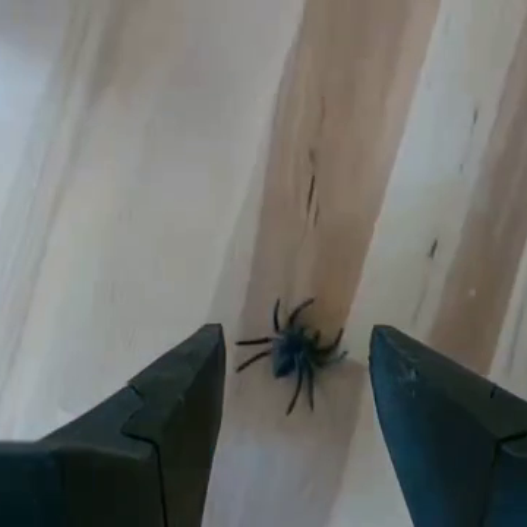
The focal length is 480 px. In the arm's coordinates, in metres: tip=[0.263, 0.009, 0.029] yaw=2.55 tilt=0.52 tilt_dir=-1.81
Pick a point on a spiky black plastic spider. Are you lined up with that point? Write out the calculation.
Spiky black plastic spider: pixel (296, 350)
Spot straight below the gripper: (317, 346)
Error right in the picture ≈ -0.007 m
Error up in the picture ≈ -0.001 m
Picture right, in the arm's axes = (cos(yaw), sin(yaw)) = (cos(2.55), sin(2.55)) = (-0.830, 0.558)
Picture up, in the arm's axes = (-sin(yaw), cos(yaw)) = (-0.558, -0.830)
Move = error right · picture right + error up · picture up = -0.007 · (-0.830, 0.558) + (-0.001) · (-0.558, -0.830) = (0.006, -0.003) m
Target = tip + move = (0.263, 0.009) + (0.006, -0.003) = (0.269, 0.006) m
Distance to move = √(0.006² + (-0.003)²) = 0.007 m
Lined up (within 0.02 m)? 0.007 < 0.02, so yes
